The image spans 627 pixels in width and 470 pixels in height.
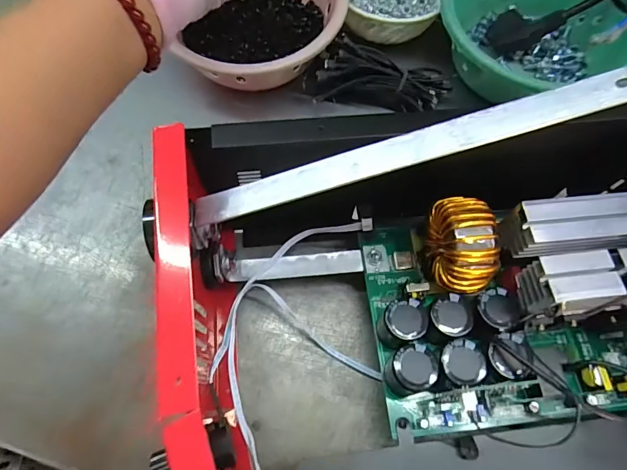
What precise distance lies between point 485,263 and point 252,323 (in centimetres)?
18.1

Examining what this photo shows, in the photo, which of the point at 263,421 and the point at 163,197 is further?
the point at 263,421

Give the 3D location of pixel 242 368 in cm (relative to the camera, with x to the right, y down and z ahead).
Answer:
(-5.5, 10.3, 32.7)

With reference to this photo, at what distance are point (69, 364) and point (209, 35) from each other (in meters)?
0.33

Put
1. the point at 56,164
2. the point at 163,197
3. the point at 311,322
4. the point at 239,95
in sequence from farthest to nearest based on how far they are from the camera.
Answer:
the point at 239,95, the point at 311,322, the point at 56,164, the point at 163,197

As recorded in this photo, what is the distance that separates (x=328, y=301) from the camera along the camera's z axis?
35.2 centimetres

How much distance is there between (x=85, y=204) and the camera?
376 mm

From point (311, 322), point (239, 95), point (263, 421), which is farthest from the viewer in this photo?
point (239, 95)

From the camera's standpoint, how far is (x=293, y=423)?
0.31 metres

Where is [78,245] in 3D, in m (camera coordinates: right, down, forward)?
(-0.200, 0.009, 0.361)

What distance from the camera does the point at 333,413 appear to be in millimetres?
317

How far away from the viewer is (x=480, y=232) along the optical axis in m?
0.28

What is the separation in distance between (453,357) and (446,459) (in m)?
0.07

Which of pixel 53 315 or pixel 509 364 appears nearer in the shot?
pixel 509 364

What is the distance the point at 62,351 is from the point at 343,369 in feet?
0.71

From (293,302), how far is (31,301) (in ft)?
0.68

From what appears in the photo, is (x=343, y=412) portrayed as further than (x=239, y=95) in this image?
No

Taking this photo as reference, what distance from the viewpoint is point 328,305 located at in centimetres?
35.0

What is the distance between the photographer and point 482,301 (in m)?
0.28

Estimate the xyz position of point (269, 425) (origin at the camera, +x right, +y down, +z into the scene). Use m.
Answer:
(-0.032, 0.140, 0.311)

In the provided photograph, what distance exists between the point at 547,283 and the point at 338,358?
0.16 m

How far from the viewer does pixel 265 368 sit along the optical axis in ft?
1.07

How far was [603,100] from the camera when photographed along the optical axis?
0.19 metres
